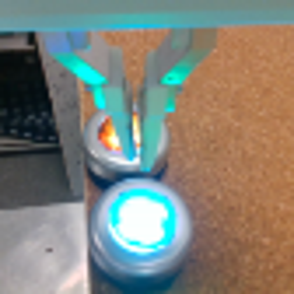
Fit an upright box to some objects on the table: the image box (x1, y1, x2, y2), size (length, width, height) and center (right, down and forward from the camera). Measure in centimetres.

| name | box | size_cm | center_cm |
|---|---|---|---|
| round silver push light | [91, 178, 192, 284] | [6.7, 6.5, 4.3] | [-0.4, 5.8, 25.2] |

